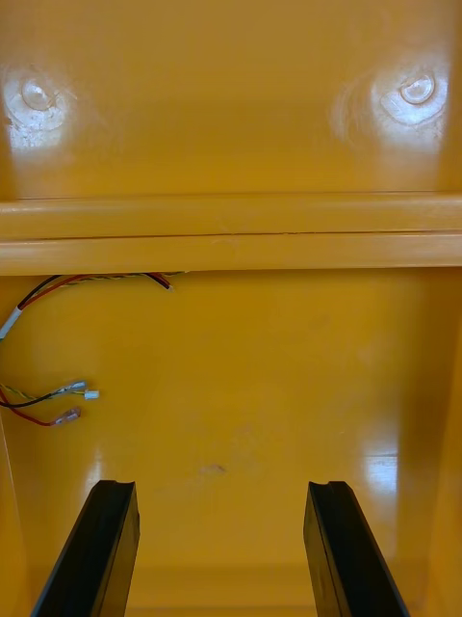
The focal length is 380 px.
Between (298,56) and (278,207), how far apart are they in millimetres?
104

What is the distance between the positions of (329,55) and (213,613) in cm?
38.6

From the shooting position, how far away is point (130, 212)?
15.9 cm

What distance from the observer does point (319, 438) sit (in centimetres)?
25.7

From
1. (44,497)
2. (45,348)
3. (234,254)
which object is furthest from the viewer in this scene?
(44,497)

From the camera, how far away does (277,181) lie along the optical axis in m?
0.218

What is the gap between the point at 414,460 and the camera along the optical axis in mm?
262

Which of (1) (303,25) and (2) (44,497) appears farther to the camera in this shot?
(2) (44,497)

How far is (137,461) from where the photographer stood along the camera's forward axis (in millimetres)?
259

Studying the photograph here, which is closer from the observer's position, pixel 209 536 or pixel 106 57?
pixel 106 57

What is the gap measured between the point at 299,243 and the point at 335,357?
108 millimetres

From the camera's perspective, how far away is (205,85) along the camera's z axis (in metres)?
0.205

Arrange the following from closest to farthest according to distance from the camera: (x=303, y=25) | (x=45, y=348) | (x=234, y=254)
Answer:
(x=234, y=254) → (x=303, y=25) → (x=45, y=348)

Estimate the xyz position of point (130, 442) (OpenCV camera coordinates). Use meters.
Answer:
(-0.062, 0.091, 0.255)

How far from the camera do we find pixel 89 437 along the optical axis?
10.00 inches

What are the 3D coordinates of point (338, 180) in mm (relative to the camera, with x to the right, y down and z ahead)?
(66, -73, 218)

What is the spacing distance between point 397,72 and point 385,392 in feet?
0.623

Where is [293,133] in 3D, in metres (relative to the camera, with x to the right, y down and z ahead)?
(0.039, -0.098, 0.212)

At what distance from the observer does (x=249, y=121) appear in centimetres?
21.0

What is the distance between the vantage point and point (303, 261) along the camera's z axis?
16.4cm

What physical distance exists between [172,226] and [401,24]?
0.169 m

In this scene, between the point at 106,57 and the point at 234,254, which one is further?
the point at 106,57

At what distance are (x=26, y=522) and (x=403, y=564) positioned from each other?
0.921 ft
